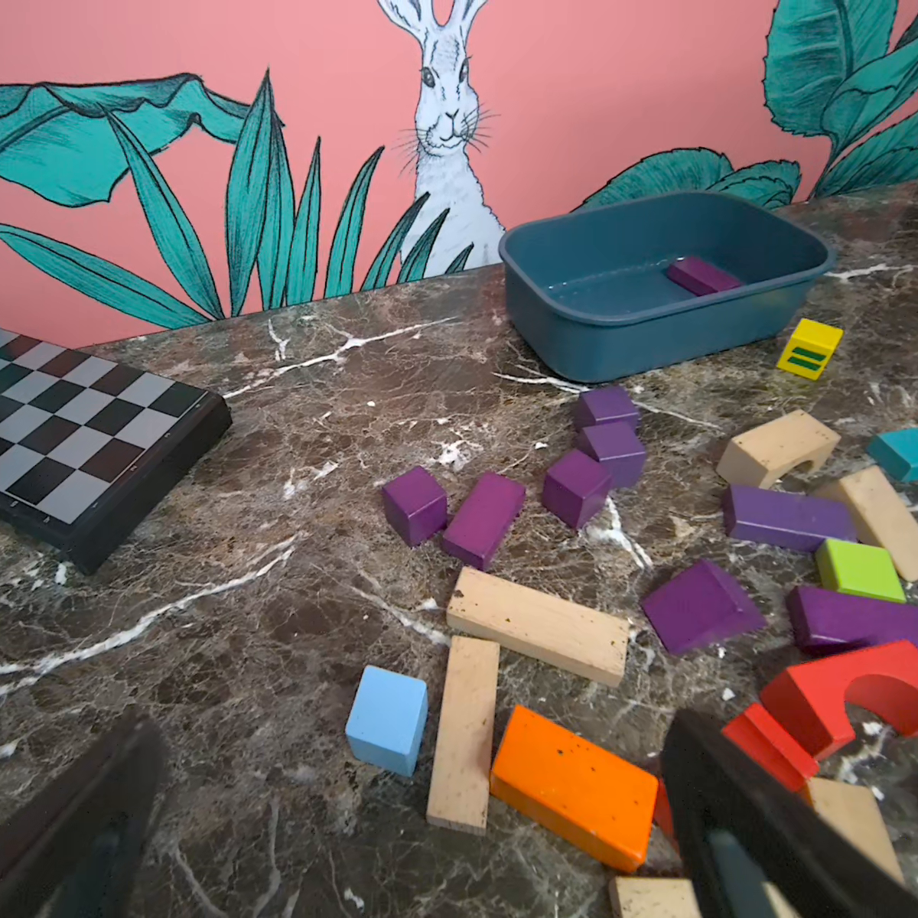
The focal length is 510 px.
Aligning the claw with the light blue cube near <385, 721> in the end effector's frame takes 1.0 cm to the left and 11.0 cm down.
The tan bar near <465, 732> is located 15.4 cm from the end effector's fingertips.
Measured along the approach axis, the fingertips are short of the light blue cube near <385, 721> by 8.5 cm.
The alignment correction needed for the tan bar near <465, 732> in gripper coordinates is 2.6 cm to the right and 12.4 cm down.
